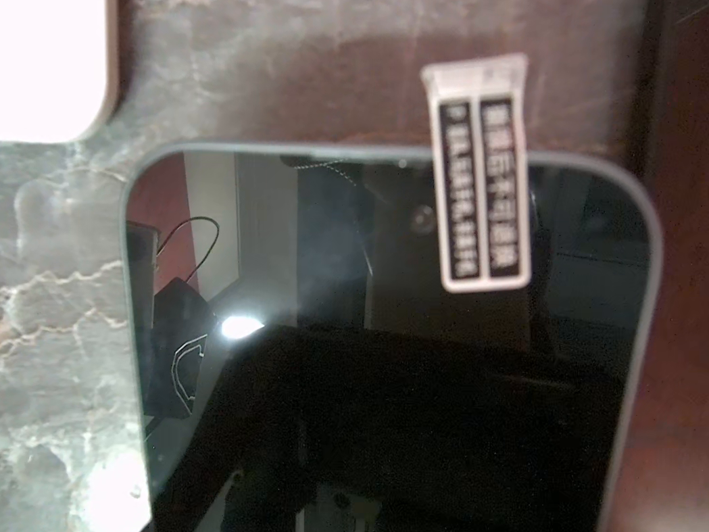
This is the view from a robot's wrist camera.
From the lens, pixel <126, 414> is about 9.7 cm away.
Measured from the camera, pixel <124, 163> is 9.1 cm away.
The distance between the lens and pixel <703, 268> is 8.2 cm.
